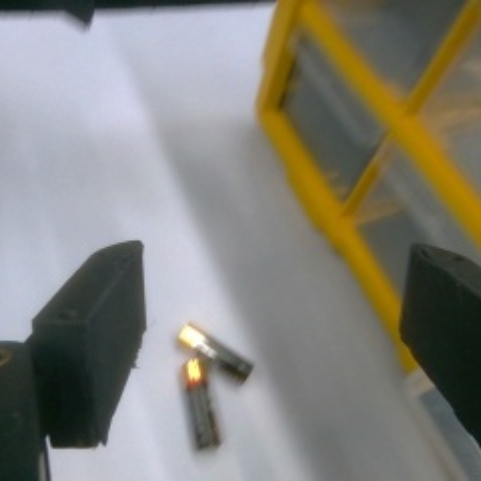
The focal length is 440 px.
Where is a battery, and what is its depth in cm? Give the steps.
Position in the image: (209, 347)
Edge pixels: (183, 331), (248, 374)
Size in the image = sqrt((248 - 183)^2 + (374 - 331)^2) = 78 px
Real size ≈ 4.7 cm
Distance from the camera = focal length * real size / size in the image = 440 * 4.7 / 78 = 26.5 cm
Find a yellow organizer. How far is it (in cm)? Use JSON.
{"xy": [435, 125], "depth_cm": 23.5}
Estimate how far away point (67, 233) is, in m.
0.30
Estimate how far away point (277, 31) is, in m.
0.33
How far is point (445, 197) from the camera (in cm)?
22.9
